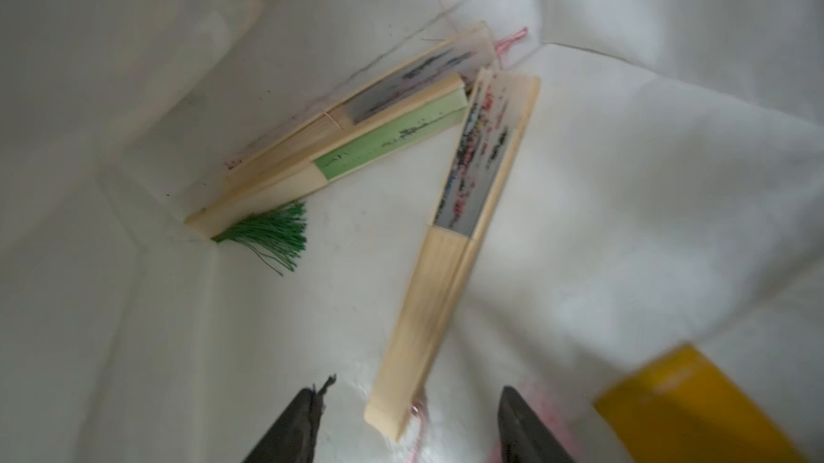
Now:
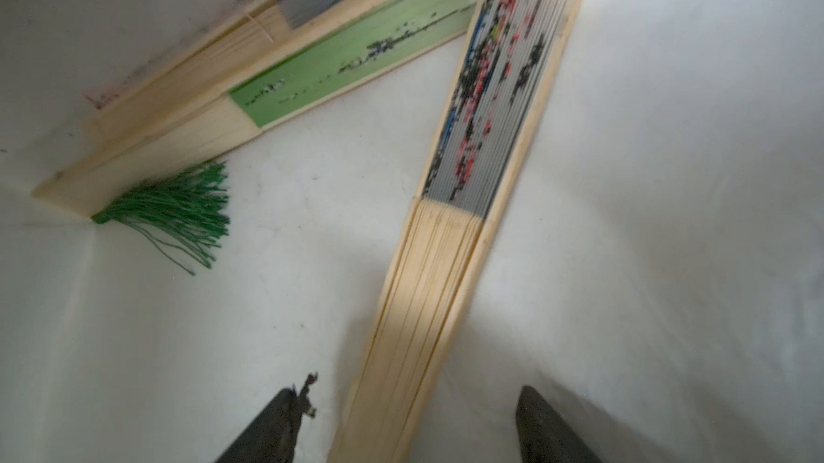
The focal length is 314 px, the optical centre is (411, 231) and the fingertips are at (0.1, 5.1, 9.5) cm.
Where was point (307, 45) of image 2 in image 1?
[363, 134]
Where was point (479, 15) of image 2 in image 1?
[468, 113]
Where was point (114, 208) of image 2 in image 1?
[230, 231]
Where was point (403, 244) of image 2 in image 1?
[420, 255]
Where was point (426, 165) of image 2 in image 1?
[435, 205]
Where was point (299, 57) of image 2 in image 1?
[358, 140]
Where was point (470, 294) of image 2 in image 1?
[462, 284]
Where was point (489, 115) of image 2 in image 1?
[474, 175]
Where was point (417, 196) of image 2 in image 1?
[430, 224]
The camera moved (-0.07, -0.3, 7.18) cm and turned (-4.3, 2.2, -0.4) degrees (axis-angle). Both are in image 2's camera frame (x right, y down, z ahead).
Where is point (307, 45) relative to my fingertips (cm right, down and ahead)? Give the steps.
Match in image 1: (363, 134)
Lens distortion: small
Without the rotation = (363, 134) rotated by (4.3, -2.2, 0.4) degrees = (350, 106)
Parallax in y = 106 - 45 = 61 px
Pixels from centre = 106 - 231 = -125 px
Depth = (focal length * move down - pixels from centre * move ahead) / parallax = (314 * (-0.3) - (-125) * 7.18) / 61 = (-94.2 - (-897.5)) / 61 = 803.3 / 61 = 13.2 cm
Right of the camera ~ -4.3 cm
Down from the camera ~ -7.3 cm
From the fingertips = (right, down, depth) - fingertips = (-4.3, -7.3, 13.2) - (0.1, 5.1, 9.5) = (-4.4, -12.4, 3.7) cm
Would closing now pinch that exact spot? no
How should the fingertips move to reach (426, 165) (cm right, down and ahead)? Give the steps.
Match in image 1: (435, 205)
Lens distortion: small, but non-square pixels can throw off triangulation
Estimated depth ~ 11.9 cm
Right of the camera ~ 0.6 cm
Down from the camera ~ -2.3 cm
From the fingertips = (right, down, depth) - fingertips = (0.6, -2.3, 11.9) - (0.1, 5.1, 9.5) = (0.5, -7.4, 2.4) cm
Would closing now pinch that exact spot? no
